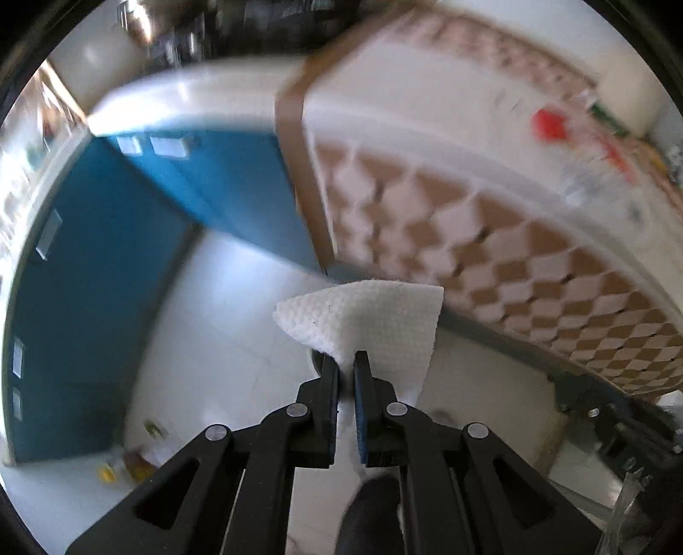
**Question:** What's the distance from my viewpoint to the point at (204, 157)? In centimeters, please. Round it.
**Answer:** 35

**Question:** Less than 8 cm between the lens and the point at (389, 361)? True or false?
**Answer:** false

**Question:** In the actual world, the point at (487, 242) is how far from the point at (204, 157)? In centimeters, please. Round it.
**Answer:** 43

